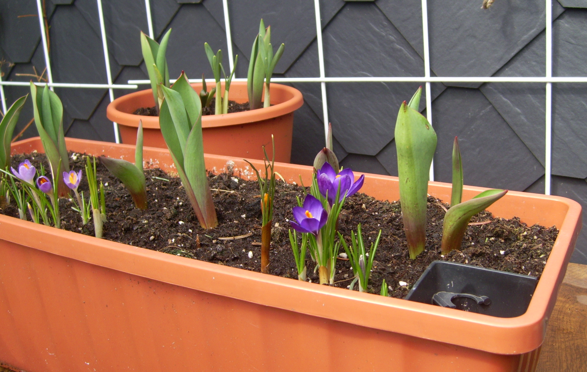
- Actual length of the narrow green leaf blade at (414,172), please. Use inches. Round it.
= 5
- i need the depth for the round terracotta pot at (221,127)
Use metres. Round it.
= 0.82
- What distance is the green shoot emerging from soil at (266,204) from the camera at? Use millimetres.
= 582
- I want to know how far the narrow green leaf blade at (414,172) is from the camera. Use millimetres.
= 577
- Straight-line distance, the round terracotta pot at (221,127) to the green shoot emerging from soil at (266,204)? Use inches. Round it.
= 10
